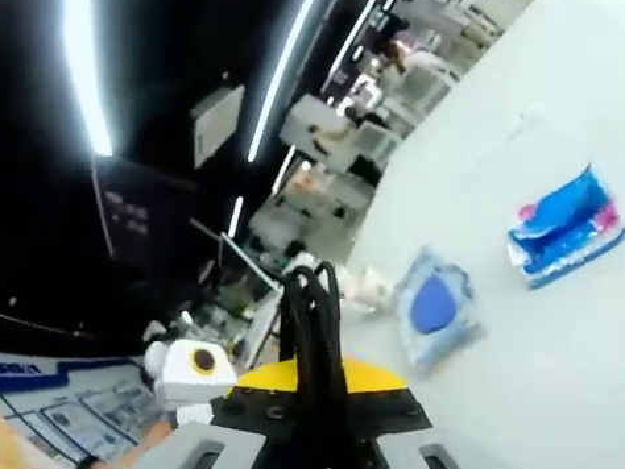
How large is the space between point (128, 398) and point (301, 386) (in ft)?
11.156

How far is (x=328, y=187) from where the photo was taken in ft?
15.285

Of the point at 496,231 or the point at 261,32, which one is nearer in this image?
the point at 496,231

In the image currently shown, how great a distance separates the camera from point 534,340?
7.21 inches

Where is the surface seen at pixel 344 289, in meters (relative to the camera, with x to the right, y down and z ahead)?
(0.062, 0.105, 0.527)

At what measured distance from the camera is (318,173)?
4.754 meters

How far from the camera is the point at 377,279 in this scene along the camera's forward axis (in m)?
0.479

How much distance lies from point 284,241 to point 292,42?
3491 mm

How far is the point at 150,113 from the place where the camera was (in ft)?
7.490

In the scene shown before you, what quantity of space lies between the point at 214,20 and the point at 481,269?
308.2cm

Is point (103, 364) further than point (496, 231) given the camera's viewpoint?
Yes

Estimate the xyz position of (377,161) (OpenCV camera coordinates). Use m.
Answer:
(0.774, -0.866, 3.166)

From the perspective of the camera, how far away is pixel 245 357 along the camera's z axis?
741 millimetres

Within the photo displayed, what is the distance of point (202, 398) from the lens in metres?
0.198

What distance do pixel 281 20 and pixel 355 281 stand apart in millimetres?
3906

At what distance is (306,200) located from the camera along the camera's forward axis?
501.4 cm

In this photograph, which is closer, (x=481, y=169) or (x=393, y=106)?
(x=481, y=169)
